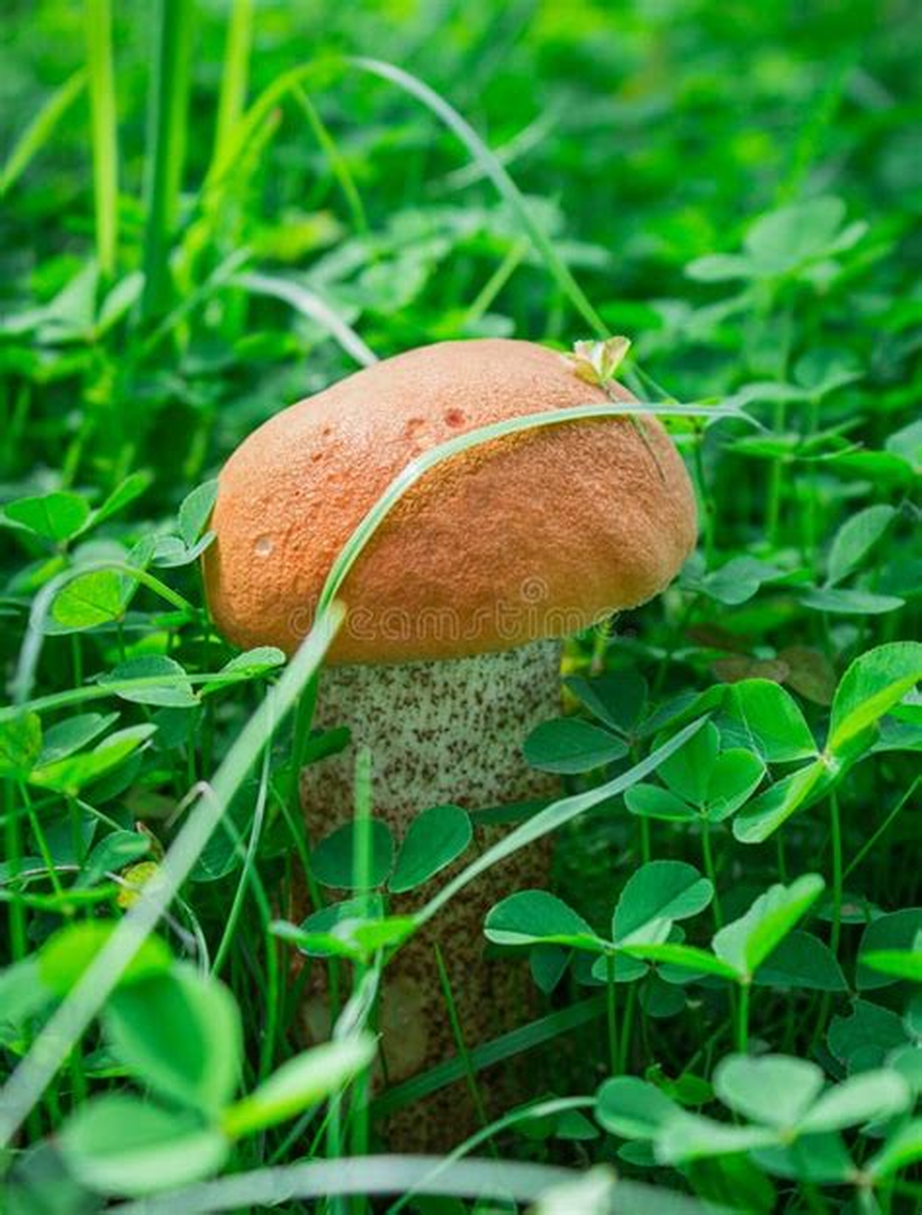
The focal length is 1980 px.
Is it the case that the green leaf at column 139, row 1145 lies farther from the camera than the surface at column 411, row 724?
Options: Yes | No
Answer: No
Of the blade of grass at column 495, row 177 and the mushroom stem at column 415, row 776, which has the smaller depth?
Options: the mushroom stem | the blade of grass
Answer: the mushroom stem
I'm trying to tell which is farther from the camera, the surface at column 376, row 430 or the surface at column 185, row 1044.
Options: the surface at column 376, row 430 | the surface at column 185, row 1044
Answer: the surface at column 376, row 430
